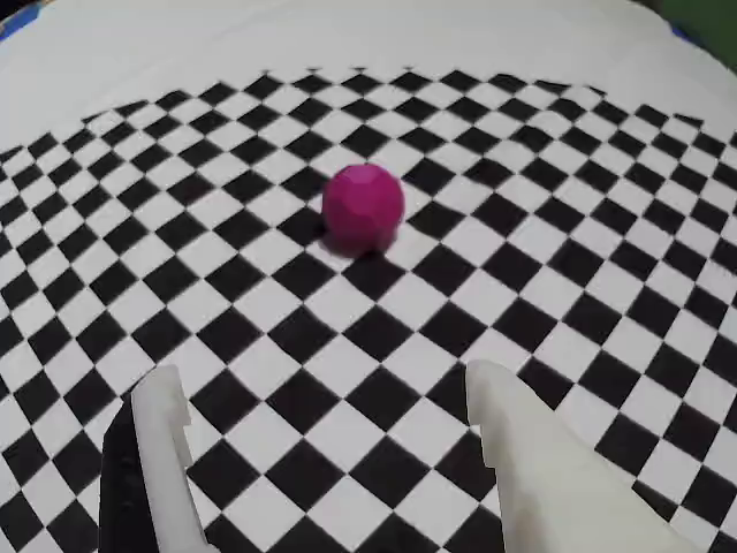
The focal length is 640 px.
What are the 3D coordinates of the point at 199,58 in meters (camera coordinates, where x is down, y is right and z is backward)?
(-0.138, -0.138, -0.366)

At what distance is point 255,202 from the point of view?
0.28 meters

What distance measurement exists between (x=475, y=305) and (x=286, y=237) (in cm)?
8.5

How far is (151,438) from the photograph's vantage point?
0.312ft

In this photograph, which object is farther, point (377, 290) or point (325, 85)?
point (325, 85)

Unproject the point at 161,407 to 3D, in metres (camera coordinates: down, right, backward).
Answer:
(0.025, -0.047, -0.107)

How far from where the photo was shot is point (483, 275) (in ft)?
0.84

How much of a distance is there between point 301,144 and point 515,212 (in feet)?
0.36

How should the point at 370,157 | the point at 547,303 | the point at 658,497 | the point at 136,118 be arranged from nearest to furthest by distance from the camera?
1. the point at 658,497
2. the point at 547,303
3. the point at 370,157
4. the point at 136,118

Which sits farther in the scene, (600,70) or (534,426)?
(600,70)

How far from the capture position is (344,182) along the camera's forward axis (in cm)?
24.3

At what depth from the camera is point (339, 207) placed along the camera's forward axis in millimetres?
243

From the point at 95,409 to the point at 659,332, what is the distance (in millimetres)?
224

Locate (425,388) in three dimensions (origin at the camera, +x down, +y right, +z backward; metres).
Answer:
(0.041, 0.004, -0.221)

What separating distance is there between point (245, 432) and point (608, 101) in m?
0.27

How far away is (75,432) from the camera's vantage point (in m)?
0.20

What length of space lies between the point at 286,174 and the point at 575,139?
5.88 inches

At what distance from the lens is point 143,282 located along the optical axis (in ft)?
0.80

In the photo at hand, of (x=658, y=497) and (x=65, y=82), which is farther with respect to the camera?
(x=65, y=82)

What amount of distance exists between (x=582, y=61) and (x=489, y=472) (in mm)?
281

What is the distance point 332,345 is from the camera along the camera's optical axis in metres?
0.23

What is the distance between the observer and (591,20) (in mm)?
422

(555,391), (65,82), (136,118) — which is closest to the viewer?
(555,391)
